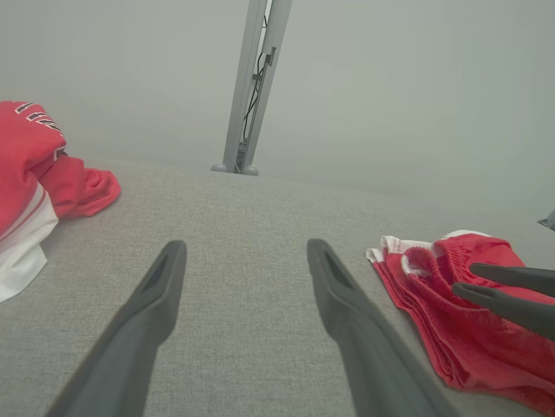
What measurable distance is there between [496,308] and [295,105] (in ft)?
1.793

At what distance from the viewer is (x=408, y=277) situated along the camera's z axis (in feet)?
0.935

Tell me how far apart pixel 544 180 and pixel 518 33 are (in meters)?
0.444

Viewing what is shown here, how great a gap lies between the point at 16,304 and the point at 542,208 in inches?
48.17

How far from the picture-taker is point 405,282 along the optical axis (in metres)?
0.287

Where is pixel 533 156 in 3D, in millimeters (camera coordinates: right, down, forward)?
(656, -135, 824)

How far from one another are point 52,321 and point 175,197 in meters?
0.178

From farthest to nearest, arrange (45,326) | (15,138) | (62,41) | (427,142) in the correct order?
(427,142) → (62,41) → (15,138) → (45,326)

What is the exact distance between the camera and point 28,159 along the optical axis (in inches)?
8.31

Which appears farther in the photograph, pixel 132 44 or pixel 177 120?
pixel 177 120

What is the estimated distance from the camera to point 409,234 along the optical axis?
0.398 m

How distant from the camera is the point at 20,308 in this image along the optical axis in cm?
18.9

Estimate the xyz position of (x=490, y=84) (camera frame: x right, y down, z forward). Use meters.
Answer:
(0.463, -0.269, 0.691)

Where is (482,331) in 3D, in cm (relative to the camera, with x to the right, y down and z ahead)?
(15.1, 9.1, 23.7)

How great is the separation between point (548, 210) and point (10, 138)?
49.64 inches

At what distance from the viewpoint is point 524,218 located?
63.9cm

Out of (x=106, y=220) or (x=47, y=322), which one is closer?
(x=47, y=322)

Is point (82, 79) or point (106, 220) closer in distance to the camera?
point (106, 220)

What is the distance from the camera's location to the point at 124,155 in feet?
2.152

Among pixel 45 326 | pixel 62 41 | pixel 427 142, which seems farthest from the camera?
pixel 427 142

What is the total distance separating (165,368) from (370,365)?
0.163 m

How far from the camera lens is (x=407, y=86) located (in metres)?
0.672

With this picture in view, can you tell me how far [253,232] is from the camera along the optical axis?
1.037 feet
